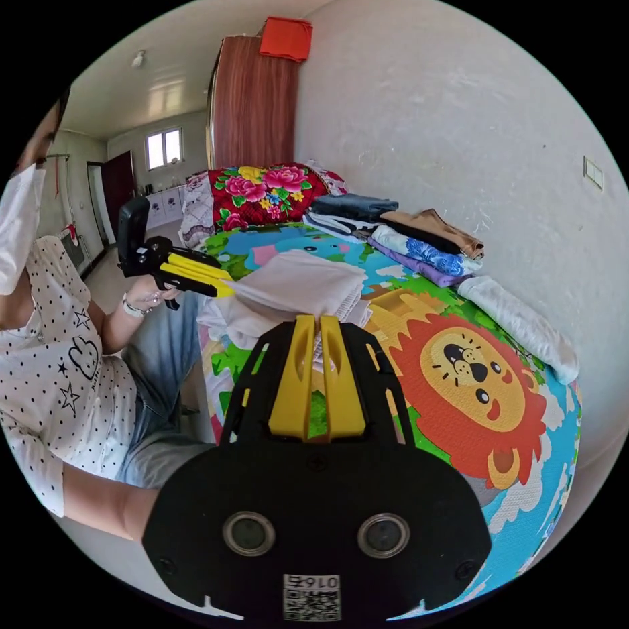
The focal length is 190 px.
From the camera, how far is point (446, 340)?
356 millimetres

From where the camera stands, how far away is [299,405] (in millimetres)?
66

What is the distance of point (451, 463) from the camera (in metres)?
0.166

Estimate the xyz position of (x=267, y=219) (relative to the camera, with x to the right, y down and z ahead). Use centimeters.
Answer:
(-25.1, -50.2, 91.0)

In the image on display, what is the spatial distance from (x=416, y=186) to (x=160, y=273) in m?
1.127

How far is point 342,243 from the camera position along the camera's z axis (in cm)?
78.5

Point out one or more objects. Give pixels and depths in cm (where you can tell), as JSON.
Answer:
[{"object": "pants", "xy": [295, 284]}, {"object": "red floral quilt", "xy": [261, 188], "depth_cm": 92.5}]

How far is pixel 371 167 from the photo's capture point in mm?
935

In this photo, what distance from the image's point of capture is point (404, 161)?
75.3 cm

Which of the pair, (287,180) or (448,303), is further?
(287,180)

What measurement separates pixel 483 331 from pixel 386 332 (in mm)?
304

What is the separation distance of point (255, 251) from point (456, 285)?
751 millimetres

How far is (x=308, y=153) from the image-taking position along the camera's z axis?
4.310 ft

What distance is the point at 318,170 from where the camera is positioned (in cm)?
107.2

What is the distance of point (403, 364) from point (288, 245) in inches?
24.50

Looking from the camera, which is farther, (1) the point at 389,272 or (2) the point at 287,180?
(2) the point at 287,180

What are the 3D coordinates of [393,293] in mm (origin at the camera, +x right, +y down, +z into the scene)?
(219, -60, 494)
